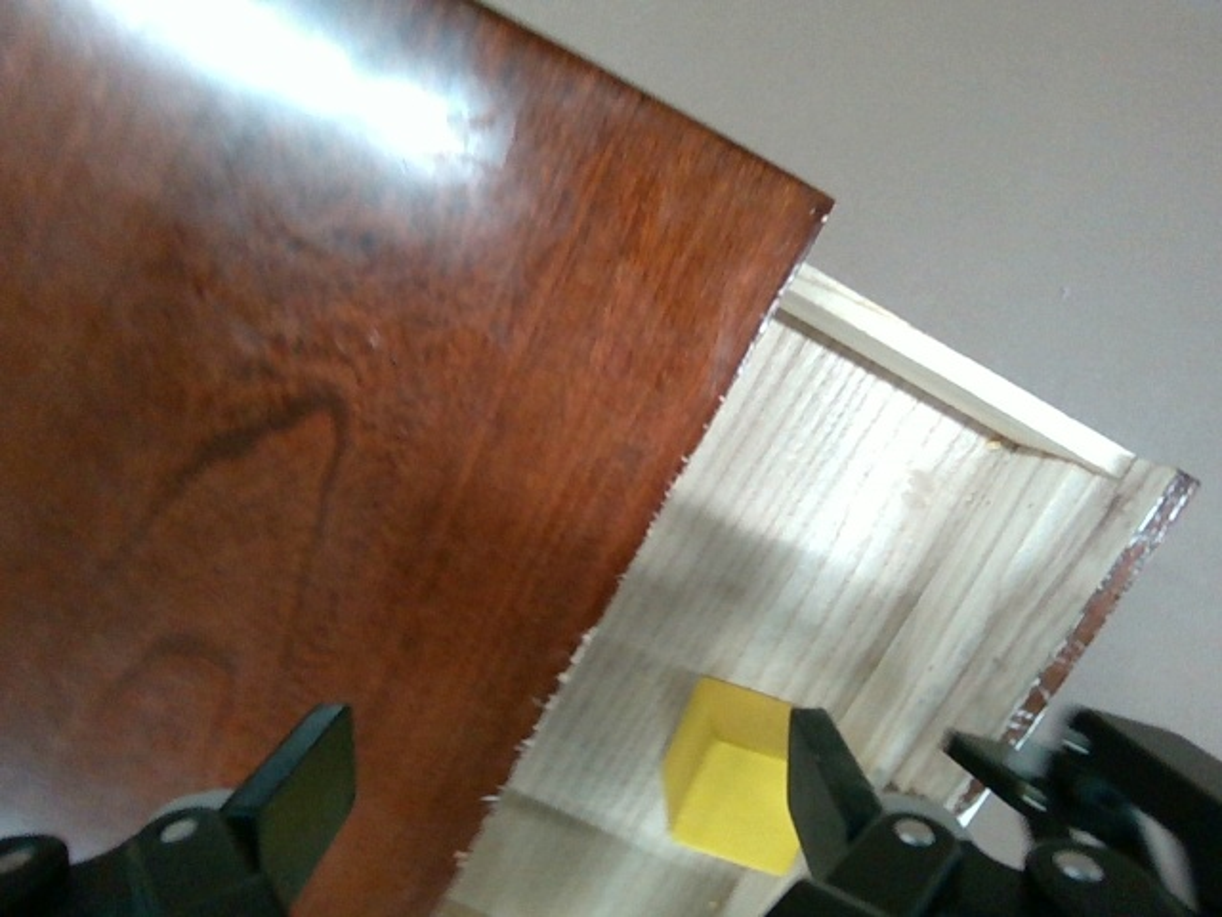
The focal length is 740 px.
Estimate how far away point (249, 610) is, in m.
0.224
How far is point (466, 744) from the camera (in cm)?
22.9
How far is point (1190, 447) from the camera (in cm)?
41.8
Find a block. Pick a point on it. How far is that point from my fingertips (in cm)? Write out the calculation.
Where the fingertips would meet: at (570, 746), depth: about 16.4 cm
Block: at (722, 768), depth: about 27.7 cm
Forward = object depth - fingertip depth = 27.7 - 16.4 = 11.3 cm
Right of the fingertips: about 5.0 cm
Down from the fingertips: about 5.1 cm
Distance = sqrt(forward^2 + right^2 + down^2) = sqrt(11.3^2 + 5.0^2 + 5.1^2) = 13.4 cm
